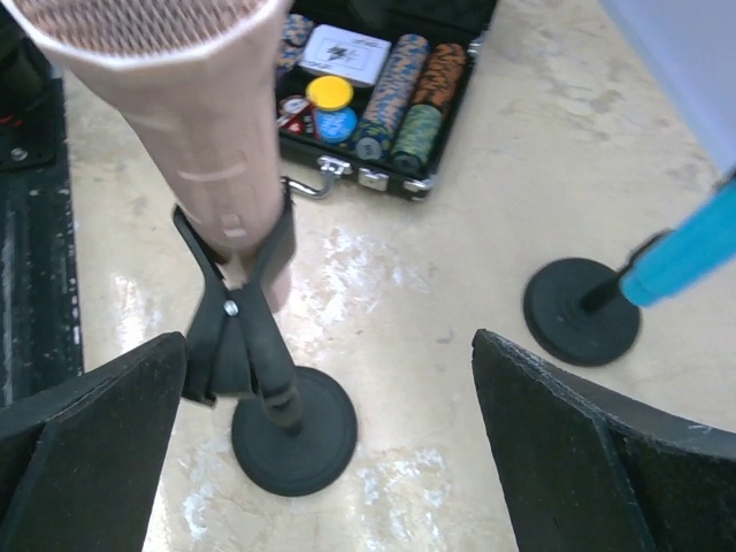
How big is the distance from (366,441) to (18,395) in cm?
31.2

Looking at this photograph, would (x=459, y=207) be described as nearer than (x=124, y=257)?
No

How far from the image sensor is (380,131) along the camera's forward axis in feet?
1.718

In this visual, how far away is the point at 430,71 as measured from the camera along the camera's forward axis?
0.566 m

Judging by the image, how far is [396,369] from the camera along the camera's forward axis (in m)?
0.465

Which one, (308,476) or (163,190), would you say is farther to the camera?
(163,190)

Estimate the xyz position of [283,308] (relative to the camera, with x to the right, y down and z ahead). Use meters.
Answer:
(-0.083, 0.032, 0.481)

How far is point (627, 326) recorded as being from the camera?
48.4 cm

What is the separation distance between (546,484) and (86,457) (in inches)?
3.49

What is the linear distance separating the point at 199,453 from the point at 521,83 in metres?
0.551

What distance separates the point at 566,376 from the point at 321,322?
1.248ft

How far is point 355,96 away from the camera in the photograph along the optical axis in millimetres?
577

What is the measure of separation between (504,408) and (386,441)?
33.5cm

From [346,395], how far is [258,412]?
7.9 cm

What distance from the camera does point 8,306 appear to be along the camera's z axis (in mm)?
452

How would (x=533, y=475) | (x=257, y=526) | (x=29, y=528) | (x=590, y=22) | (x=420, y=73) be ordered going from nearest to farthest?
(x=29, y=528), (x=533, y=475), (x=257, y=526), (x=420, y=73), (x=590, y=22)

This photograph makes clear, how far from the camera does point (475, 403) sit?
1.501ft

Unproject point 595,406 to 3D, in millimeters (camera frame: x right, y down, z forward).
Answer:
(40, 23, 90)

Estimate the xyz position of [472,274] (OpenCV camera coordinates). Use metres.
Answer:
(0.103, -0.002, 0.512)

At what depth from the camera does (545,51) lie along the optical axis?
0.653 m

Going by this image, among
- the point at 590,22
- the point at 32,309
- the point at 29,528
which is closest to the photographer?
the point at 29,528

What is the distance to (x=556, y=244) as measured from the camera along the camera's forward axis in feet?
1.753
